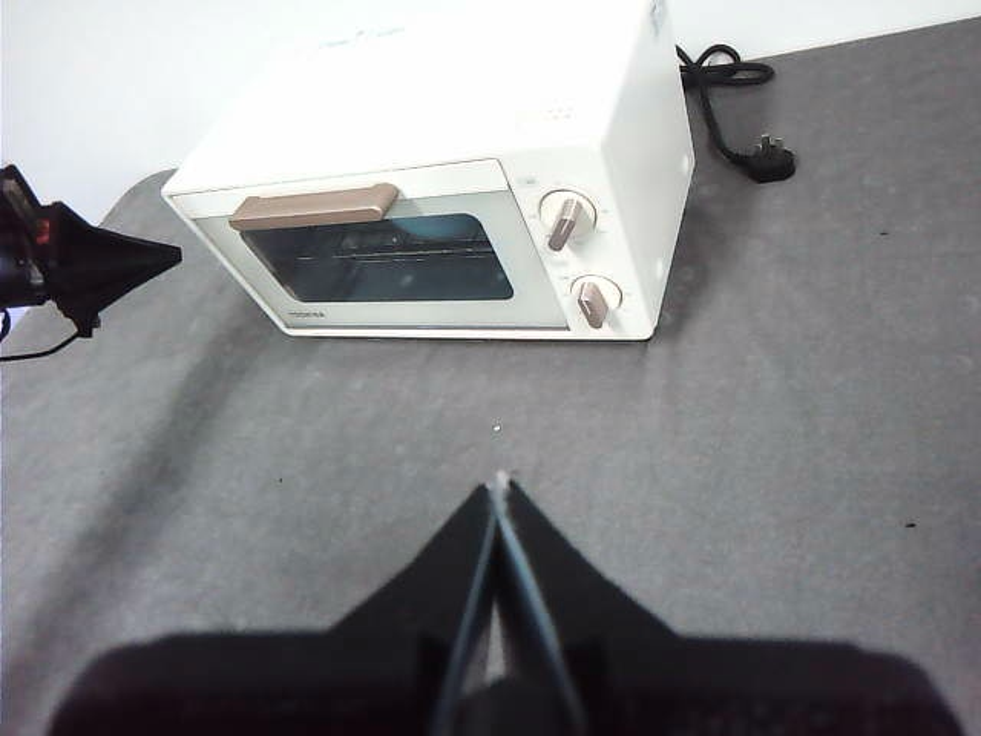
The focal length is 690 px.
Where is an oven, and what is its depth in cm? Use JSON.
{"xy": [462, 108], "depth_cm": 45.2}
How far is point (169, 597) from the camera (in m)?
0.548
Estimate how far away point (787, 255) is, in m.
0.548
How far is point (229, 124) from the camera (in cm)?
56.6
